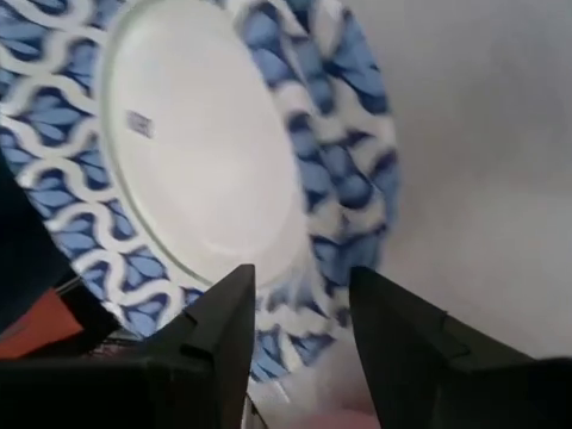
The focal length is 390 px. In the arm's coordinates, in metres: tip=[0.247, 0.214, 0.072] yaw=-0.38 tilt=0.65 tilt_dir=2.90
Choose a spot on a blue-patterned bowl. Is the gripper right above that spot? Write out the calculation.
Blue-patterned bowl: at (55, 42)
Going straight down, the gripper lands at: (309, 276)
Gap right in the picture ~ -0.147 m
Gap up in the picture ~ 0.061 m
Picture right, in the arm's axes = (cos(yaw), sin(yaw)) = (cos(-0.38), sin(-0.38)) = (0.929, -0.371)
Picture up, in the arm's axes = (-sin(yaw), cos(yaw)) = (0.371, 0.929)
Move = gap right * picture right + gap up * picture up = -0.147 * (0.929, -0.371) + 0.061 * (0.371, 0.929) = (-0.114, 0.111) m
New position = tip + move = (0.247, 0.214) + (-0.114, 0.111) = (0.133, 0.325) m
Length of the move = sqrt((-0.114)**2 + 0.111**2) = 0.159 m
Lined up (within 0.02 m)? 0.159 >= 0.02, so no
